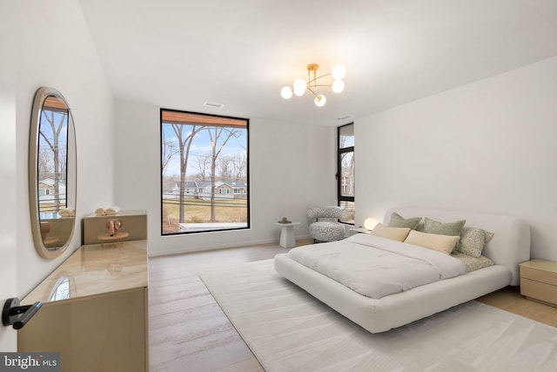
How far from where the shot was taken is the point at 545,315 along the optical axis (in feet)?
8.15

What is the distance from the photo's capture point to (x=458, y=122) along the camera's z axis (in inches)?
149

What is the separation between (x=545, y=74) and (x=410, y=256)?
263 centimetres

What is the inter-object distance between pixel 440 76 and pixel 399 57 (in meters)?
0.96

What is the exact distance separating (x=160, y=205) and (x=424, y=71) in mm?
4656

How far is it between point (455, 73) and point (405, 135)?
1375mm

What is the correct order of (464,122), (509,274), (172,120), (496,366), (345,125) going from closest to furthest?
(496,366) < (509,274) < (464,122) < (172,120) < (345,125)

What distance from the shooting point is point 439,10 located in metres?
2.11

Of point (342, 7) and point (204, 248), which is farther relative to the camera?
point (204, 248)

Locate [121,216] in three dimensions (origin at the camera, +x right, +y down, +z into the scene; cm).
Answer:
(-154, 30, 252)

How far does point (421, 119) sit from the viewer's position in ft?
14.0

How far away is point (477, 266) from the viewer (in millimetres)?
2916

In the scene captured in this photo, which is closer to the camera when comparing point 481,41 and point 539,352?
point 539,352

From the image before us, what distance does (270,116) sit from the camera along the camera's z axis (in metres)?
5.44

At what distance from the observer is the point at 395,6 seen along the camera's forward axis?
2.07 metres

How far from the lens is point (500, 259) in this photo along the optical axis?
3.08 meters

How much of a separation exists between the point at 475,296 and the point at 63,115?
13.0ft

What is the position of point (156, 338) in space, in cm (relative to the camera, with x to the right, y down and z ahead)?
(-103, 129, 216)

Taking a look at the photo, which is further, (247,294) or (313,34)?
(247,294)

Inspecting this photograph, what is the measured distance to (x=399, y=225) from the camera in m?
3.90

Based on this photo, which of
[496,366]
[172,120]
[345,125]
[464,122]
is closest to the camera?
[496,366]

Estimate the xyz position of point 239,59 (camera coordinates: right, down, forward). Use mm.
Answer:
(-442, -1447, 2928)

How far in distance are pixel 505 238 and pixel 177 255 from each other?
4.89 metres
